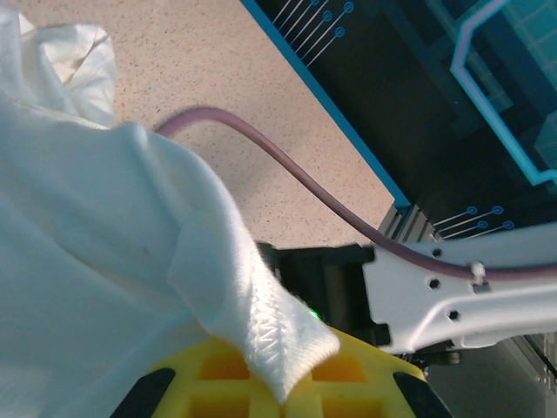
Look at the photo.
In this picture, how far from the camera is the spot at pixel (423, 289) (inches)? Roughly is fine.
Looks like 7 inches.
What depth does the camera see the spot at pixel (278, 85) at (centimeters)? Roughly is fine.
Looks like 60 centimeters.
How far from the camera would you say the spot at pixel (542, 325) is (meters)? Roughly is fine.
Somewhere near 0.17 meters.
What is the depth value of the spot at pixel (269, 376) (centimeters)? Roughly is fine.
Maybe 6 centimeters.
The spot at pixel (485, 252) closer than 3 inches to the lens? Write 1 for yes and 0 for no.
0
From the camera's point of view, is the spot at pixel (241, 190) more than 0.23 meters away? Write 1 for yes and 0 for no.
1
